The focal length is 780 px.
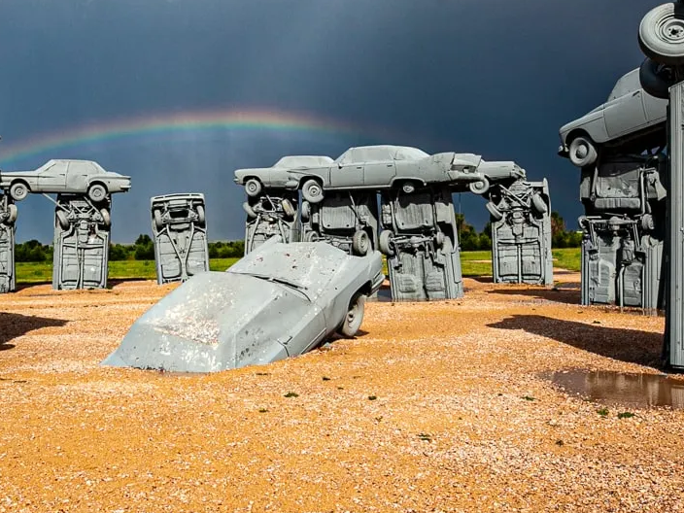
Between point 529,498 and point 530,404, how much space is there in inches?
141

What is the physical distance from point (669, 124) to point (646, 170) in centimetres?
1182

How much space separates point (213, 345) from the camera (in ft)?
43.3

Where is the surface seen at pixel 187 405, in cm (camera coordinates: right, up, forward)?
(-211, -197, 1041)

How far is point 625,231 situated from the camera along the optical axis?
2402 centimetres

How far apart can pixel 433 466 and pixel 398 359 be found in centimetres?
626

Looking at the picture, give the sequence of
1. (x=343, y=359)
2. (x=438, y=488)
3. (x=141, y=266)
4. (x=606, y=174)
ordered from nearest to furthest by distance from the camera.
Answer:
1. (x=438, y=488)
2. (x=343, y=359)
3. (x=606, y=174)
4. (x=141, y=266)

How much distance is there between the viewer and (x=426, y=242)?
1051 inches

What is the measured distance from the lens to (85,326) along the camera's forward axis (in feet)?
63.7

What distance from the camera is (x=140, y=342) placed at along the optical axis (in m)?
13.3

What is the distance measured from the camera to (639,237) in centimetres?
2380

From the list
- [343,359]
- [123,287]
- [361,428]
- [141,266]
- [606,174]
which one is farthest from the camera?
[141,266]

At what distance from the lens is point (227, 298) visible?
14.6m

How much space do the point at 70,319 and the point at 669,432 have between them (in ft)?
53.4

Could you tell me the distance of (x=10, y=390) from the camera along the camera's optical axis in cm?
1111

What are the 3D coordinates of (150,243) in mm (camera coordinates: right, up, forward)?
(-15965, 1080, 62564)

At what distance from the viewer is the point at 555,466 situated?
26.7 feet

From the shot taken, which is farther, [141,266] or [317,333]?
[141,266]

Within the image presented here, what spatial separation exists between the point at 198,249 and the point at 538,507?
31.0m

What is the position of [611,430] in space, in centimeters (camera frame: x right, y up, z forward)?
(291, -190, 954)

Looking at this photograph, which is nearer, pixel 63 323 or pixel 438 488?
pixel 438 488

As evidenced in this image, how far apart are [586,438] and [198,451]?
13.8ft
